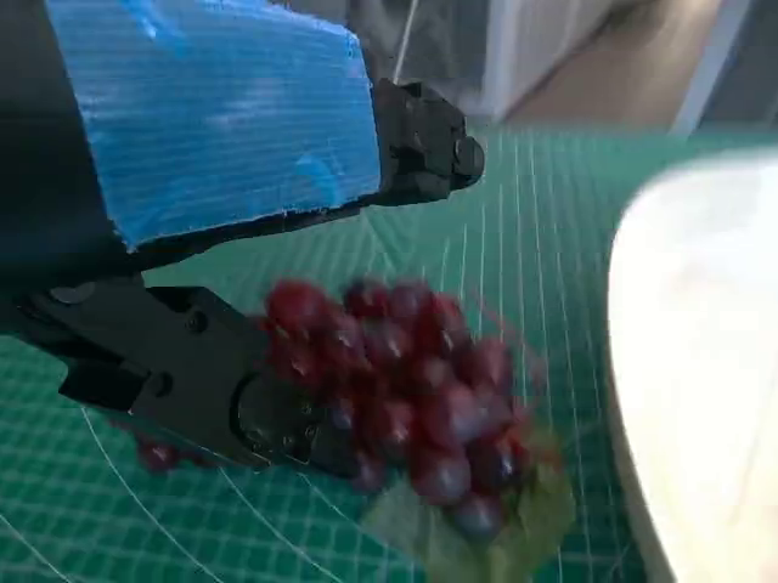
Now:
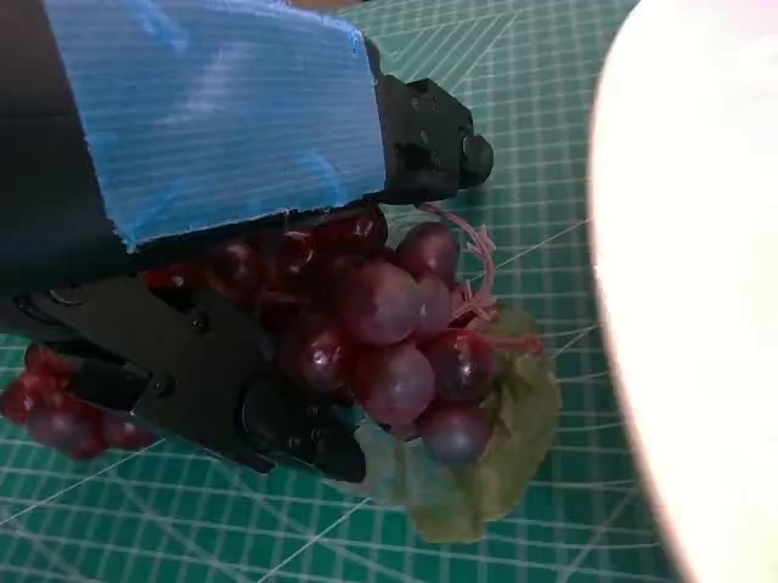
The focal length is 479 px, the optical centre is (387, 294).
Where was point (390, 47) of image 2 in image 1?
hidden
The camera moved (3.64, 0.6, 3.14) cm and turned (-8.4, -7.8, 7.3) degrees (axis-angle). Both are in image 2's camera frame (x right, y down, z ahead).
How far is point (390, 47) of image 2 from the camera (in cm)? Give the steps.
Same point in image 1: hidden, so can't triangulate
Depth ≈ 25.8 cm
